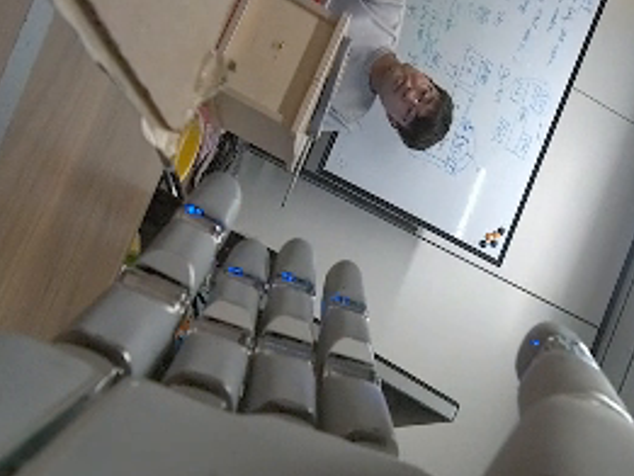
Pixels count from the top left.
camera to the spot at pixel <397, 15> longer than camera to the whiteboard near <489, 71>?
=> No.
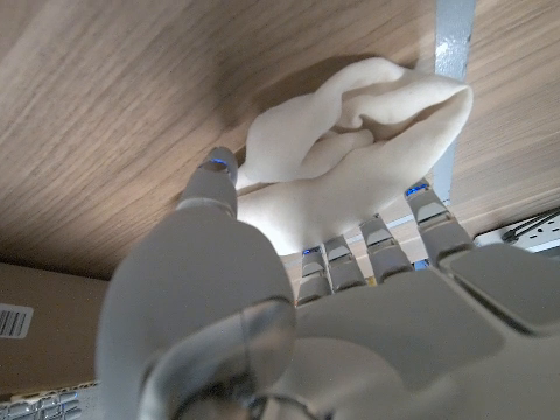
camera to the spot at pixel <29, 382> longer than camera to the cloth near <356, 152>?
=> Yes.
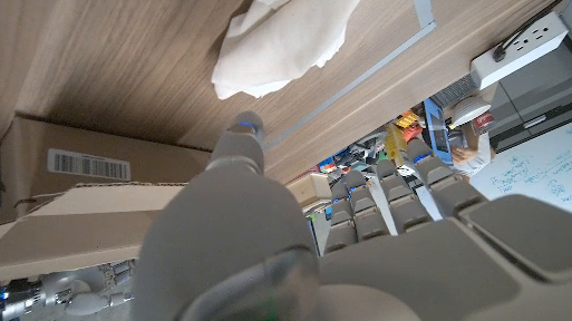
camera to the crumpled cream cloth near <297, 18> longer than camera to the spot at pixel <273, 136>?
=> No.
